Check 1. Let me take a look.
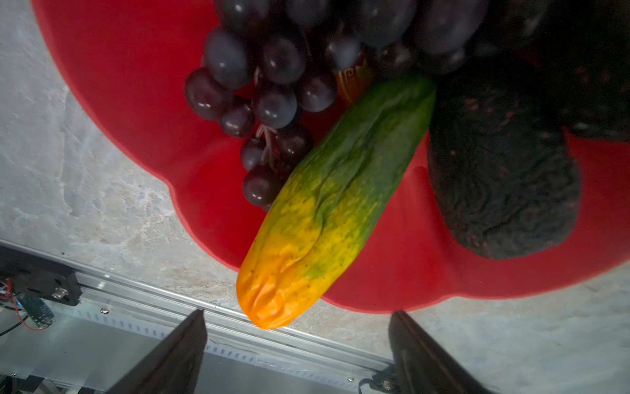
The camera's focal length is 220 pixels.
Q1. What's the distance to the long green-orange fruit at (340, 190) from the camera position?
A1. Around 85 millimeters

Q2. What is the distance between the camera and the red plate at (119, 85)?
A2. Around 86 millimeters

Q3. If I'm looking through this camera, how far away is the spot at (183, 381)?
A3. Around 79 millimeters

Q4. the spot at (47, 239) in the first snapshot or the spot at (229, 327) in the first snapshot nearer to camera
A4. The spot at (47, 239) in the first snapshot

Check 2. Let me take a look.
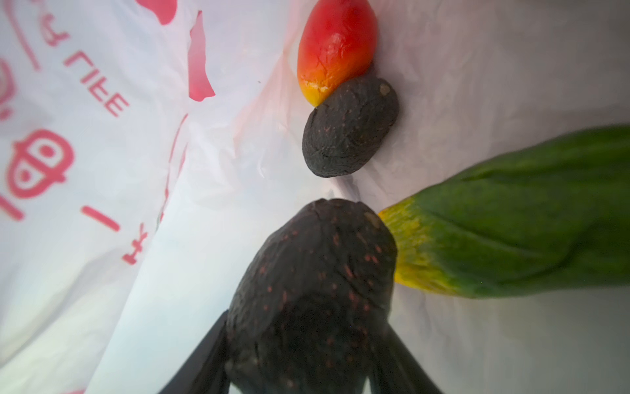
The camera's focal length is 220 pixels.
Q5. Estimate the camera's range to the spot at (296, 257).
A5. Around 73 millimeters

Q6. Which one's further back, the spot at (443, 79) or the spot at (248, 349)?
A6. The spot at (443, 79)

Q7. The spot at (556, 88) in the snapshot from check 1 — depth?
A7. Around 67 millimeters

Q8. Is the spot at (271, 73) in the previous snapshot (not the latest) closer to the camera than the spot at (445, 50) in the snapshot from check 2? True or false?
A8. True

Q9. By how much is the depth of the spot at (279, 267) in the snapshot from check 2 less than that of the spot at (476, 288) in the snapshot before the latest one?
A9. 51 millimeters

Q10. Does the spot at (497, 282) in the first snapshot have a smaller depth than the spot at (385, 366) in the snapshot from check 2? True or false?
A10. False

